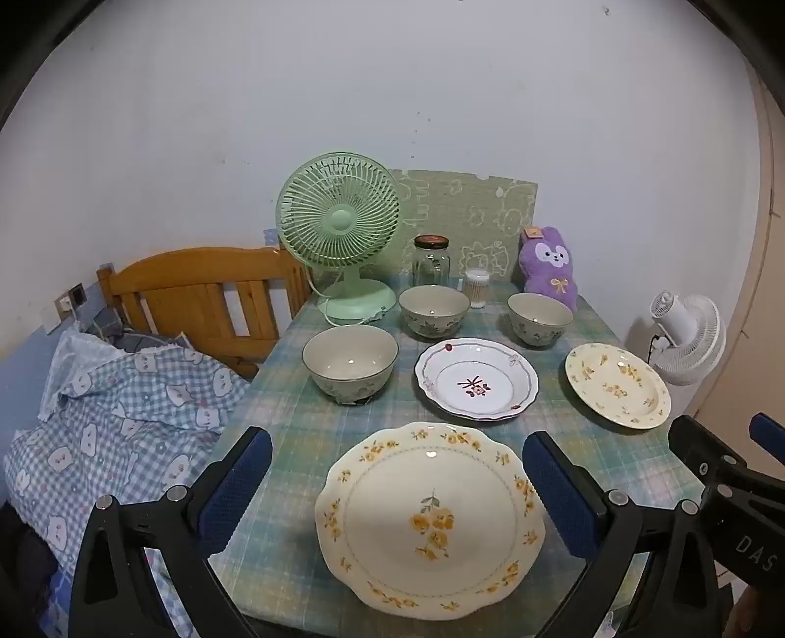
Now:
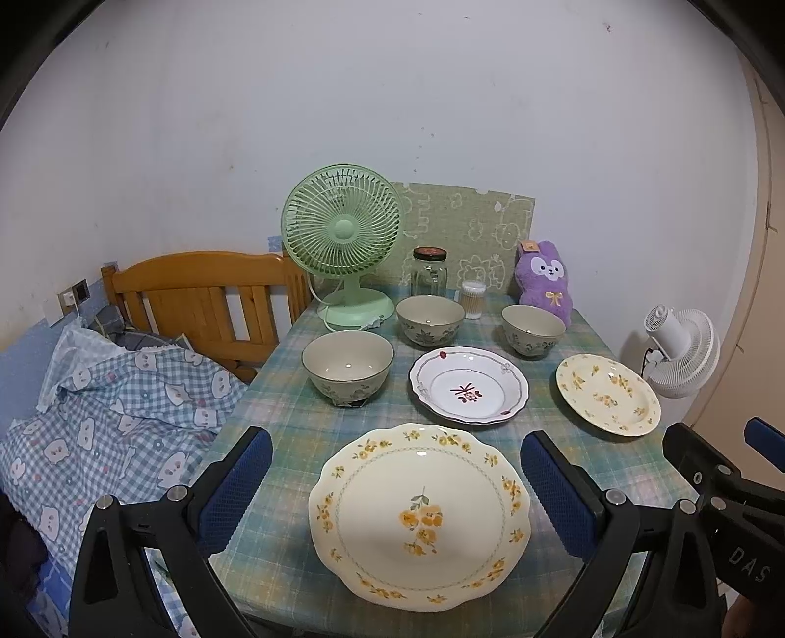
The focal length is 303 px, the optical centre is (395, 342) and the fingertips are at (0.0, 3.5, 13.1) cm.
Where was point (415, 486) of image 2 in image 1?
[424, 488]
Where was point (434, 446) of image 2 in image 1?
[443, 445]
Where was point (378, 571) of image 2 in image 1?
[389, 579]
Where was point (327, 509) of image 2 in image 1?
[334, 516]
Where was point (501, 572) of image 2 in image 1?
[515, 576]
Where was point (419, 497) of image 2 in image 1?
[429, 499]
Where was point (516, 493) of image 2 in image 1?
[530, 493]
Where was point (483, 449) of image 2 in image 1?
[494, 447]
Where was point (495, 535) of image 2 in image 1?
[509, 537]
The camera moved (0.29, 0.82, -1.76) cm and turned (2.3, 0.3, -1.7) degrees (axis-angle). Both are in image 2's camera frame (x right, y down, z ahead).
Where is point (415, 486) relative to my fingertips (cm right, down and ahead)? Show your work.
In image 1: (424, 488)
Lens distortion: small
Without the rotation = (424, 488) rotated by (-2.3, -0.3, 1.7) degrees = (418, 504)
Parallax in y = 504 − 486 = 18 px
Pixels from centre = 504 − 342 = 162 px
Depth = (focal length × move down − pixels from centre × move ahead) ÷ parallax = (303 × 0.82 − 162 × (-1.76)) ÷ 18 = (248.46 − (-285.12)) ÷ 18 = 533.58 ÷ 18 = 29.6 cm
Right of the camera ≈ 2.1 cm
Down from the camera ≈ 15.4 cm
From the fingertips = (right, down, depth) − fingertips = (2.1, 15.4, 29.6) − (0.0, 3.5, 13.1) = (2.1, 11.9, 16.5) cm
If I closed now, would that point be between the fingertips? no
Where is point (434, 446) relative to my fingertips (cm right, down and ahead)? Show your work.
In image 1: (443, 445)
Lens distortion: small
Without the rotation = (443, 445) rotated by (-2.3, -0.3, 1.7) degrees = (439, 460)
Parallax in y = 460 − 446 = 14 px
Pixels from centre = 460 − 342 = 118 px
Depth = (focal length × move down − pixels from centre × move ahead) ÷ parallax = (303 × 0.82 − 118 × (-1.76)) ÷ 14 = (248.46 − (-207.68)) ÷ 14 = 456.14 ÷ 14 = 32.6 cm
Right of the camera ≈ 4.4 cm
Down from the camera ≈ 11.8 cm
From the fingertips = (right, down, depth) − fingertips = (4.4, 11.8, 32.6) − (0.0, 3.5, 13.1) = (4.4, 8.3, 19.5) cm
If I closed now, would that point be between the fingertips? no
